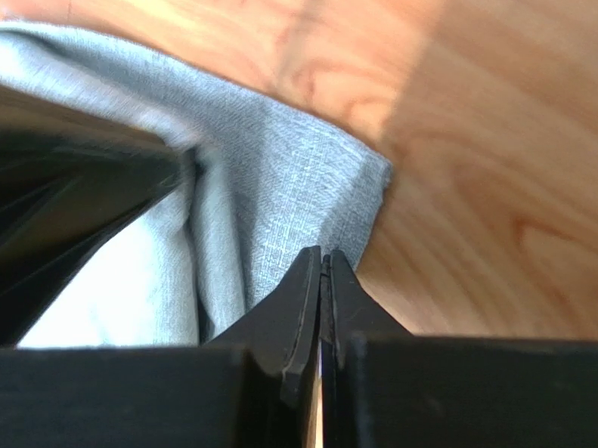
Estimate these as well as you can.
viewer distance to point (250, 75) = 16 cm
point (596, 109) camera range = 10 cm
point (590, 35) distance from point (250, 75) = 10 cm
